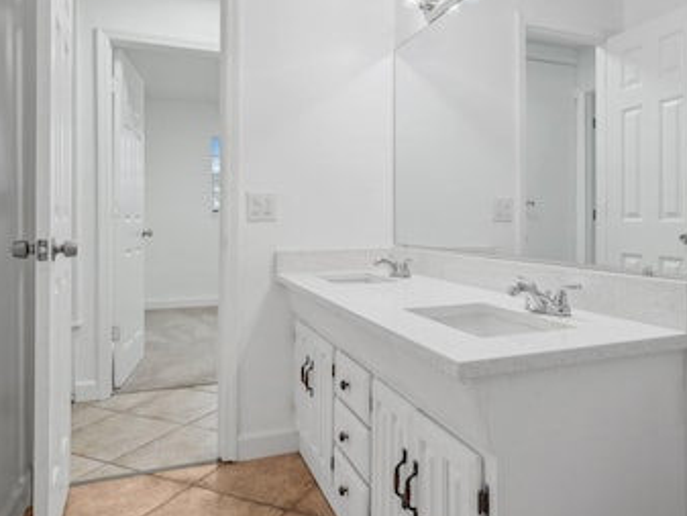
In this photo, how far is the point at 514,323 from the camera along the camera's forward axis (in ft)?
4.44

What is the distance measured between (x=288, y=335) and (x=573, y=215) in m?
1.33

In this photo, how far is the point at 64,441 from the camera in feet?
6.12

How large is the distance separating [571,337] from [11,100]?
1.80 meters

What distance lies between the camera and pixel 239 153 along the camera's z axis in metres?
2.18

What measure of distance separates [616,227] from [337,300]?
76 cm

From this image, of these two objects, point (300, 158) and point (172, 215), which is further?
point (172, 215)

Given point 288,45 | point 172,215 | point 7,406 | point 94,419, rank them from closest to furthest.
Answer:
1. point 7,406
2. point 288,45
3. point 94,419
4. point 172,215

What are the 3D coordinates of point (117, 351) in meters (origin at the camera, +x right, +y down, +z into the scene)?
(-1.26, 0.51, 3.14)

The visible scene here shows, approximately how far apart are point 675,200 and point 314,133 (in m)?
1.52

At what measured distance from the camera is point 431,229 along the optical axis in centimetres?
214

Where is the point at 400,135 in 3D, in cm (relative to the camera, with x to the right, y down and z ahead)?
(27, -56, 234)

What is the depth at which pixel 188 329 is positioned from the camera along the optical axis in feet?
15.9

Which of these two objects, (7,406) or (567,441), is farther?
(7,406)

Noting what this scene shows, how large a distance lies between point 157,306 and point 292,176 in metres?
4.14

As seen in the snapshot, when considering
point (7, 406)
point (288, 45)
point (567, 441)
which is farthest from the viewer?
point (288, 45)

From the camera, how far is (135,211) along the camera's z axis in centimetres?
358

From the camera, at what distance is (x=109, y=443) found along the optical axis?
2452 millimetres

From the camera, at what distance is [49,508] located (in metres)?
1.54

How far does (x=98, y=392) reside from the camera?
2960mm

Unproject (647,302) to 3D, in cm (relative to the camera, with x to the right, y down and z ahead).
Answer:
(68, 10, 114)

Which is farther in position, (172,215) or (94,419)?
(172,215)

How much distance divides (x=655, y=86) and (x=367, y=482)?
4.04 feet
